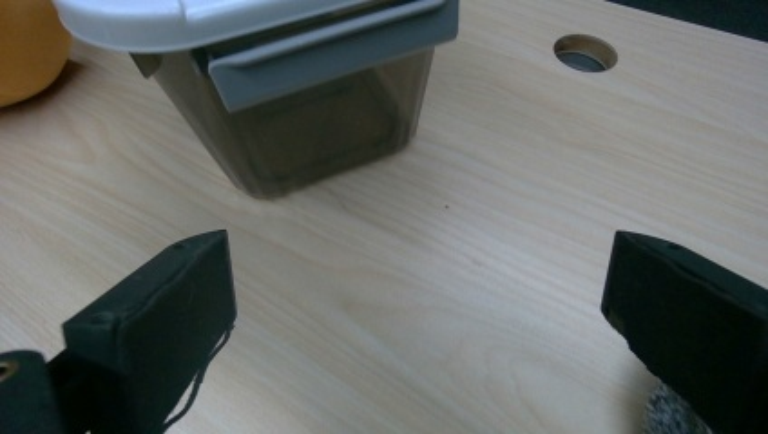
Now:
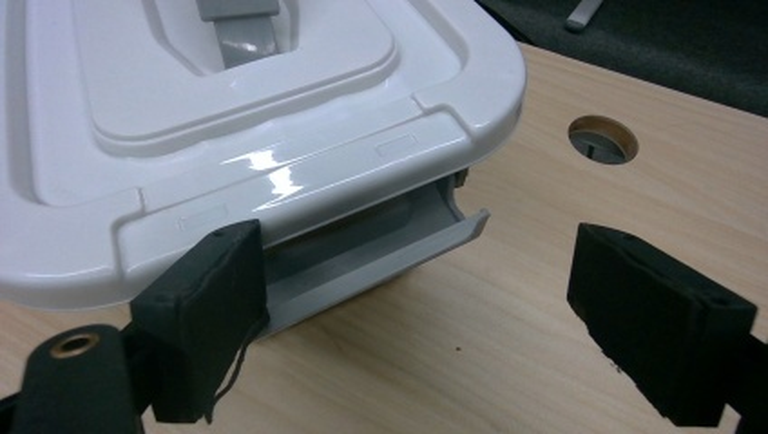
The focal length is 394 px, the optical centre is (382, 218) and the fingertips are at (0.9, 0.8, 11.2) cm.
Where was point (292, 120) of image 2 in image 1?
out of view
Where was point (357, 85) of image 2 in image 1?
out of view
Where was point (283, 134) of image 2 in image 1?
out of view
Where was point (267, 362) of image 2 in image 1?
[280, 215]
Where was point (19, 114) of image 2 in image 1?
out of view
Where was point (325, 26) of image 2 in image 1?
out of view
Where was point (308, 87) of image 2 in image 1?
out of view
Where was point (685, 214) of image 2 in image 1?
[656, 110]
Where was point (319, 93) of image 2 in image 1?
out of view
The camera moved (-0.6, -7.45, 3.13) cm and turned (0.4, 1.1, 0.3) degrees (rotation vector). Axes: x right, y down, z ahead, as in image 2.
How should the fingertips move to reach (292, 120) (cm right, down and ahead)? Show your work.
Match in image 1: out of view, so can't triangulate
Depth by eye ~ 12.6 cm
Right of the camera = (x - centre x) * depth / focal length = (292 - 382) * 12.6 / 394 = -2.9 cm
Down from the camera = (y - centre y) * depth / focal length = (120 - 218) * 12.6 / 394 = -3.1 cm
From the fingertips = (right, down, depth) - fingertips = (-2.9, -3.1, 12.6) - (0.9, 0.8, 11.2) = (-3.8, -3.9, 1.4) cm
Between the fingers? no
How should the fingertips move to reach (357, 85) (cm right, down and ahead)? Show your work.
Match in image 1: out of view, so can't triangulate
Depth by eye ~ 12.6 cm
Right of the camera = (x - centre x) * depth / focal length = (357 - 382) * 12.6 / 394 = -0.8 cm
Down from the camera = (y - centre y) * depth / focal length = (85 - 218) * 12.6 / 394 = -4.3 cm
From the fingertips = (right, down, depth) - fingertips = (-0.8, -4.3, 12.6) - (0.9, 0.8, 11.2) = (-1.7, -5.1, 1.4) cm
Between the fingers? no
